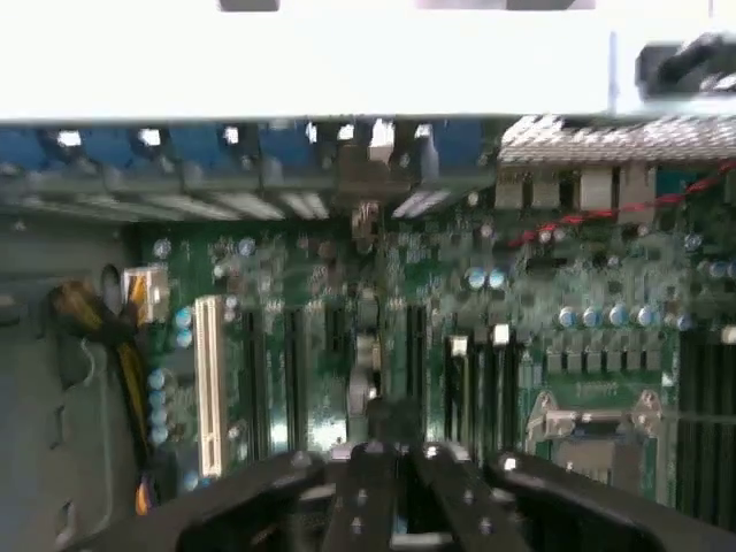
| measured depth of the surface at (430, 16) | 3.0 in |
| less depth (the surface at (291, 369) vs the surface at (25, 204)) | the surface at (25, 204) |
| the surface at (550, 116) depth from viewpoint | 3.2 in |
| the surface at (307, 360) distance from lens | 9.1 in |
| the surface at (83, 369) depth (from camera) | 7.2 in |
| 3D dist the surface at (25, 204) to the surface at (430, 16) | 5.2 in |
